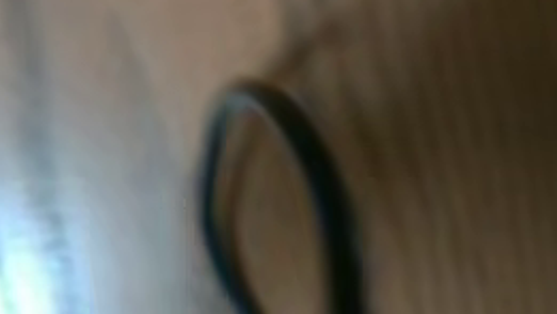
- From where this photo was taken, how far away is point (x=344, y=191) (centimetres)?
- 18.1 centimetres.
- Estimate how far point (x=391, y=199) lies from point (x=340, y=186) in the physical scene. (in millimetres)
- 14 millimetres.
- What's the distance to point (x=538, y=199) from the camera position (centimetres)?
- 18.6 centimetres.
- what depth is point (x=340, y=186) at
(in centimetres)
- 18.0 centimetres.
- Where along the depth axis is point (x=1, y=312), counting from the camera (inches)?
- 6.8 inches.
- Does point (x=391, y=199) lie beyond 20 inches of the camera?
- Nope.
